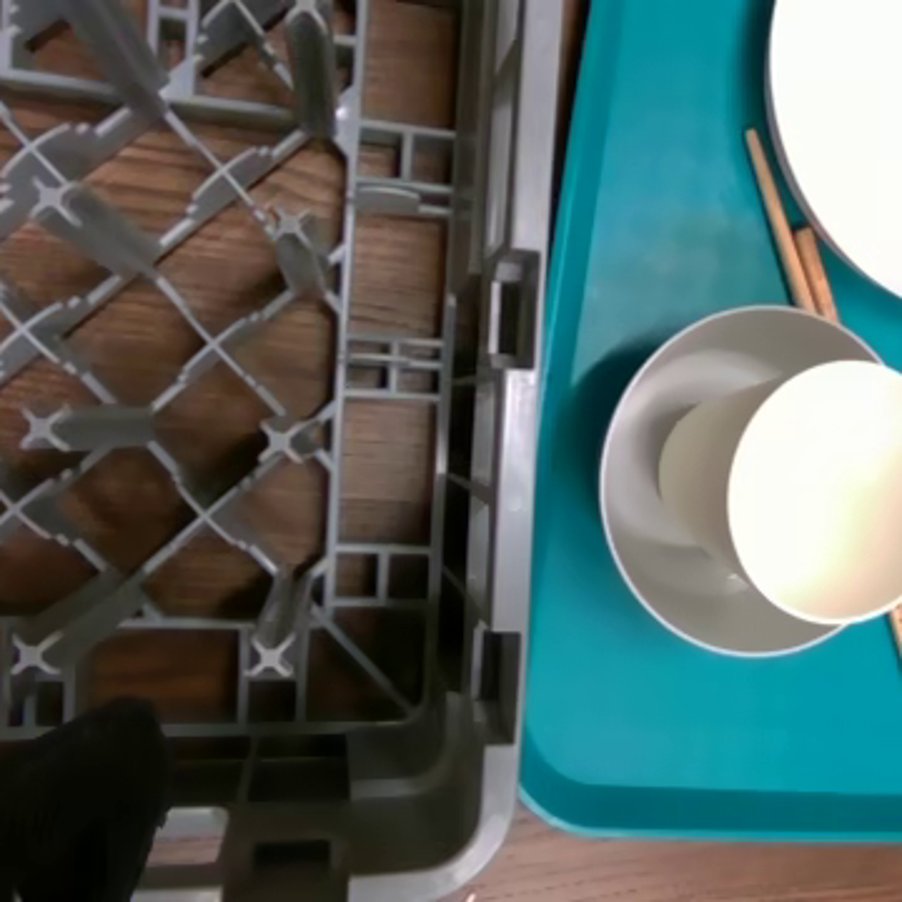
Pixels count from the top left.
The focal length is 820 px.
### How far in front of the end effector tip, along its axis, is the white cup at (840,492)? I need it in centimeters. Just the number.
14.0

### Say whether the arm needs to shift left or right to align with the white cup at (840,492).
right

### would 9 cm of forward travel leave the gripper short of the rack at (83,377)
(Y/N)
Y

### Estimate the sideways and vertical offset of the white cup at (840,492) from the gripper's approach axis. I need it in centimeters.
right 8.4, down 4.4

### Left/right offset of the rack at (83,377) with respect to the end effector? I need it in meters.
left 0.148

